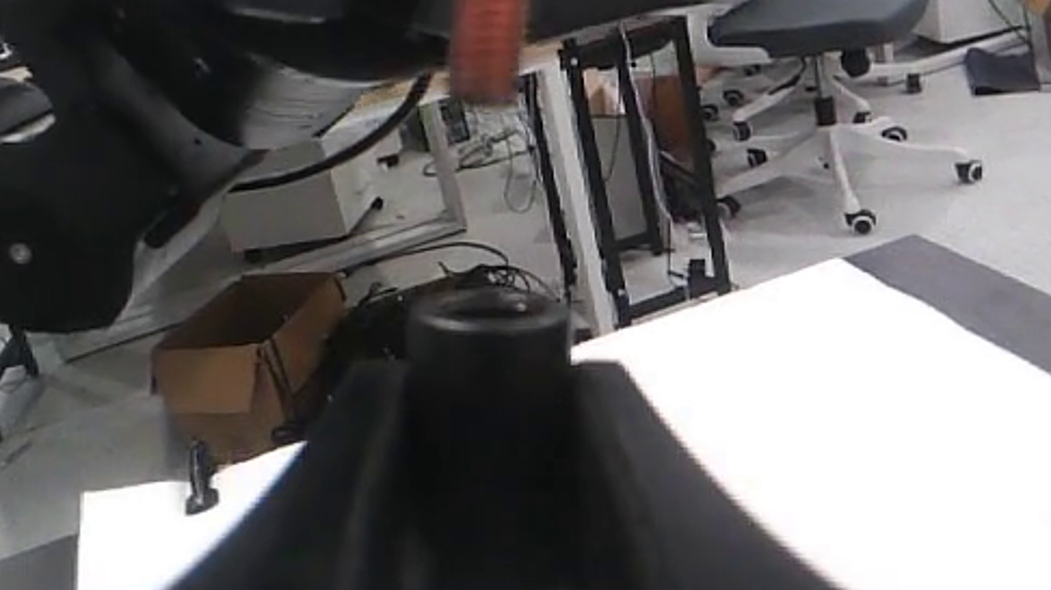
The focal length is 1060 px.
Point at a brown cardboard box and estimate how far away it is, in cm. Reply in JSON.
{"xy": [236, 366], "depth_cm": 215.0}
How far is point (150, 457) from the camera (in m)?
2.389
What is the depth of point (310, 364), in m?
2.243
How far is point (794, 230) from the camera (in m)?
2.758
